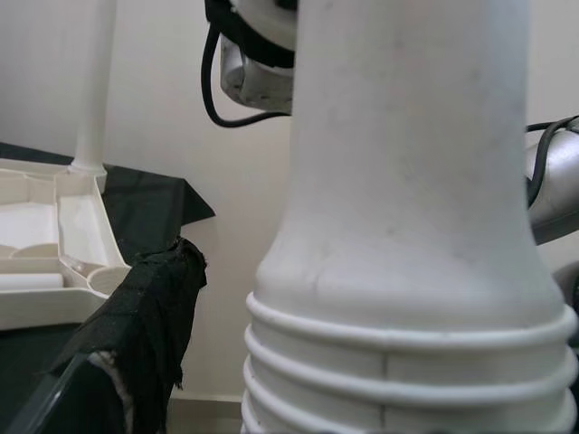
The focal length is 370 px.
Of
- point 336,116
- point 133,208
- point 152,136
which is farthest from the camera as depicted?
point 152,136

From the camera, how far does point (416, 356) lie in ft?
0.26

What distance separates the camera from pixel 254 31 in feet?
0.49

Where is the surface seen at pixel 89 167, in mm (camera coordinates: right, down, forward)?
(-320, -78, 574)

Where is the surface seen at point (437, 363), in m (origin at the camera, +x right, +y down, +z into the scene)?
(0.031, 0.032, 0.079)

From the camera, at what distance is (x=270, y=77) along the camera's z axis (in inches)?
7.67

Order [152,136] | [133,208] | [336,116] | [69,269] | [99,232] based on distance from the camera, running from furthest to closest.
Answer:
[152,136] > [133,208] > [99,232] > [69,269] > [336,116]

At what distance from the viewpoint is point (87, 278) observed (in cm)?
30.6

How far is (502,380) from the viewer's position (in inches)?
3.23

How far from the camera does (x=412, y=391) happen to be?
0.254 feet

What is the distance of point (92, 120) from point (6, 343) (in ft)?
1.40

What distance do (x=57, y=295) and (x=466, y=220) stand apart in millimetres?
306

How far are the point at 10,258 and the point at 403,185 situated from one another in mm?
342

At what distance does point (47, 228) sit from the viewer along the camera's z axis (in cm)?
40.6

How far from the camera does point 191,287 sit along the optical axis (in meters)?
0.09

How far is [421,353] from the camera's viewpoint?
78mm

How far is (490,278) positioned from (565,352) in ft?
0.09

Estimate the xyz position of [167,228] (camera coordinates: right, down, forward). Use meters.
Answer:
(-0.181, 0.016, 0.531)

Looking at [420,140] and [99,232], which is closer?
[420,140]

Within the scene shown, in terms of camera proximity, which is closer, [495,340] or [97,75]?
[495,340]

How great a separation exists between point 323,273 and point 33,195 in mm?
508

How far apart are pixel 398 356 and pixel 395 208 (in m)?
0.03

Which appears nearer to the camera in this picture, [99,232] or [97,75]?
[99,232]
